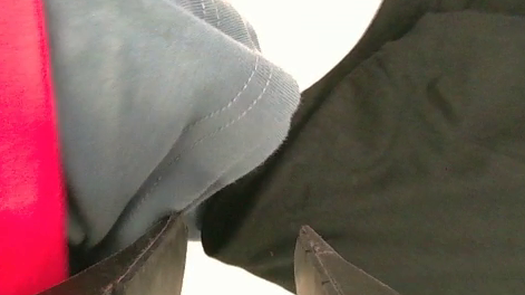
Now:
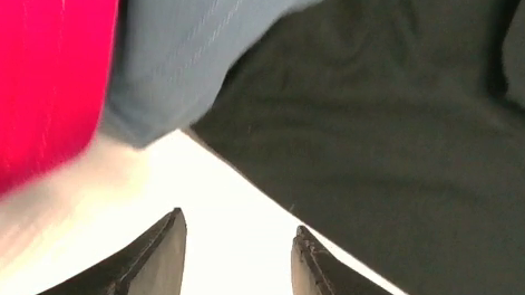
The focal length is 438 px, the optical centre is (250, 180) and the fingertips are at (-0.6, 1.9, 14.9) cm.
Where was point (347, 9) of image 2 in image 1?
[366, 116]
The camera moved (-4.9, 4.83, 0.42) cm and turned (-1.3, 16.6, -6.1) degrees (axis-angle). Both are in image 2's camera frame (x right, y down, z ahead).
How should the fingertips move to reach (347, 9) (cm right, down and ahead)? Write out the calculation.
Match in image 1: (366, 116)
Lens distortion: small
With the camera's turn undone = (366, 116) rotated by (1.3, -16.6, 6.1) degrees = (243, 114)
Shift in y = 114 - 9 = 105 px
Pixels from centre = 114 - 180 = -66 px
Depth = (focal length * move down - pixels from centre * move ahead) / shift = (438 * 4.83 - (-66) * 0.42) / 105 = (2115.54 - (-27.72)) / 105 = 2143.26 / 105 = 20.4 cm
Right of the camera = (x - centre x) * depth / focal length = (347 - 250) * 20.4 / 438 = 4.5 cm
Down from the camera = (y - centre y) * depth / focal length = (9 - 180) * 20.4 / 438 = -8.0 cm
From the fingertips = (right, down, depth) - fingertips = (4.5, -8.0, 20.4) - (-0.6, 1.9, 14.9) = (5.1, -9.9, 5.5) cm
Between the fingers? no
